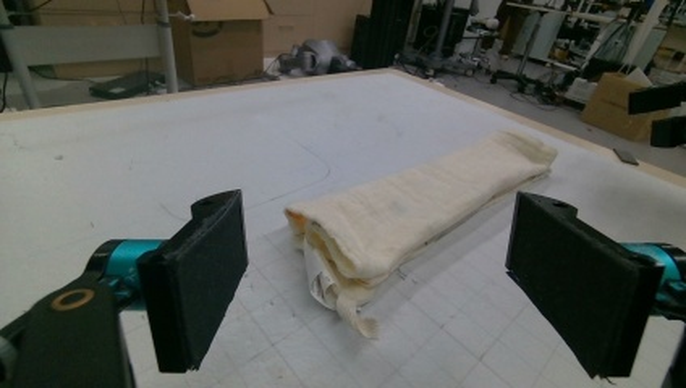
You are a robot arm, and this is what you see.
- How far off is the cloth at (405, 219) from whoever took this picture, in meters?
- around 0.243 m
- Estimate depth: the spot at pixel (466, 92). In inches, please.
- around 114.9 in
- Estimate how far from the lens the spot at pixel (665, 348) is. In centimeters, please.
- around 20.6 cm
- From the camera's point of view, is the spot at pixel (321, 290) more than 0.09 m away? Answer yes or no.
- yes
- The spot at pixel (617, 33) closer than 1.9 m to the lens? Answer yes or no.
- no
